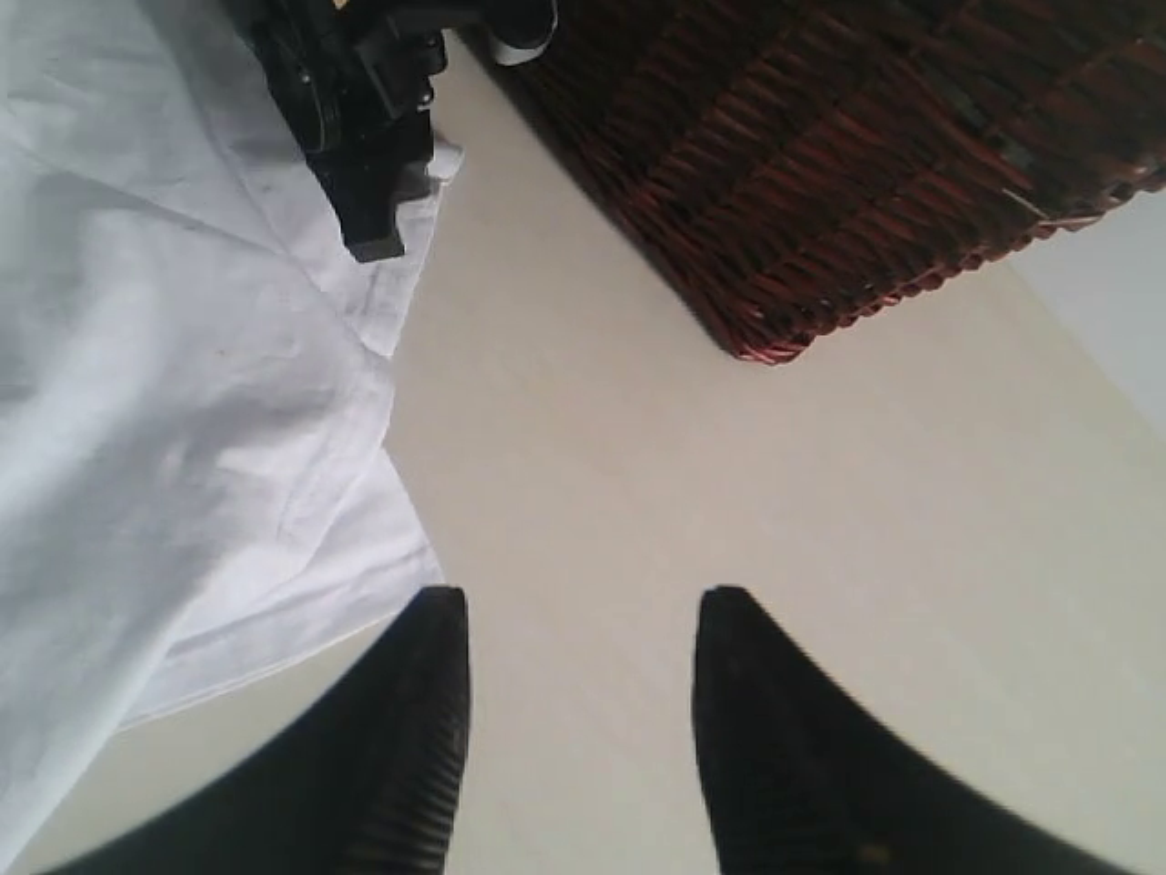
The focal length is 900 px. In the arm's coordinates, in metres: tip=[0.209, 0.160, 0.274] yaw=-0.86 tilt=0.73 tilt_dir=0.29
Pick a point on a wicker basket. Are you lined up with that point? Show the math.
Wicker basket: at (811, 159)
Going straight down, the gripper lands at: (322, 662)
Error right in the picture: about 0.170 m
Error up in the picture: about 0.210 m
Picture right, in the arm's axes = (cos(yaw), sin(yaw)) = (cos(-0.86), sin(-0.86)) = (0.652, -0.758)
Picture up, in the arm's axes = (-sin(yaw), cos(yaw)) = (0.758, 0.652)
Move = error right * picture right + error up * picture up = 0.170 * (0.652, -0.758) + 0.210 * (0.758, 0.652) = (0.270, 0.008) m
New position = tip + move = (0.209, 0.160) + (0.270, 0.008) = (0.479, 0.168) m
Length of the move = sqrt(0.270^2 + 0.008^2) = 0.270 m
Lined up (within 0.02 m)? 0.270 >= 0.02, so no
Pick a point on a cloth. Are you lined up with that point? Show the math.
Cloth: at (201, 491)
Going straight down, the gripper lands at: (322, 662)
Error right in the picture: about -0.054 m
Error up in the picture: about 0.064 m
Picture right, in the arm's axes = (cos(yaw), sin(yaw)) = (cos(-0.86), sin(-0.86)) = (0.652, -0.758)
Picture up, in the arm's axes = (-sin(yaw), cos(yaw)) = (0.758, 0.652)
Move = error right * picture right + error up * picture up = -0.054 * (0.652, -0.758) + 0.064 * (0.758, 0.652) = (0.013, 0.083) m
New position = tip + move = (0.209, 0.160) + (0.013, 0.083) = (0.222, 0.243) m
Length of the move = sqrt(0.013^2 + 0.083^2) = 0.084 m
Lined up (within 0.02 m)? 0.084 >= 0.02, so no
